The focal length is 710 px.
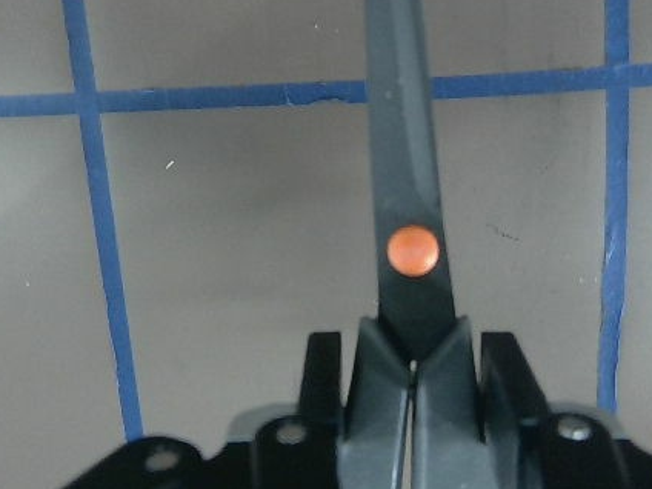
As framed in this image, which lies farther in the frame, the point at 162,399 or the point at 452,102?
the point at 162,399

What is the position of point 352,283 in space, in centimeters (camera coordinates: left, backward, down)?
(-1.3, -33.1, 1.8)

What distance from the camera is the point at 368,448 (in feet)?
0.461

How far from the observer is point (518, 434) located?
11.4 centimetres

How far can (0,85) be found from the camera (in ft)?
1.076

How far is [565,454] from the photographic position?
102 mm

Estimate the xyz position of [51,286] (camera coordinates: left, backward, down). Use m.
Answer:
(0.132, -0.350, 0.020)

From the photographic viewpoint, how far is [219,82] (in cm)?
31.3

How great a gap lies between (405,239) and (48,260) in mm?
254

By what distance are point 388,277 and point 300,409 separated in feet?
0.116

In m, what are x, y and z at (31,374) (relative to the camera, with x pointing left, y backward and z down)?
(0.145, -0.363, 0.064)

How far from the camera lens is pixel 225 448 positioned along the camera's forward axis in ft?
0.374

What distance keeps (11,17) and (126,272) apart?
0.127 m

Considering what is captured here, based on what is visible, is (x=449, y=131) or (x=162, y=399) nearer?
(x=449, y=131)

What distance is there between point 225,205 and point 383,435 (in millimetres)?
201

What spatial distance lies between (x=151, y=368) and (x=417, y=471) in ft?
0.763

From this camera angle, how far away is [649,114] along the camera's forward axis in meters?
0.304

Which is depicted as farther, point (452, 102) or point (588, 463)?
point (452, 102)

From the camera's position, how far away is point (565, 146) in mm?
309

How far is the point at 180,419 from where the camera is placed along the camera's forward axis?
0.358 meters

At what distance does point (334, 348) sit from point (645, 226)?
0.225 meters

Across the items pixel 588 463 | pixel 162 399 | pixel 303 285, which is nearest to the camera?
pixel 588 463

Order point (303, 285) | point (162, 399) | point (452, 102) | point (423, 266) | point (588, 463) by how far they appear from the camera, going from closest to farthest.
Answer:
point (588, 463)
point (423, 266)
point (452, 102)
point (303, 285)
point (162, 399)
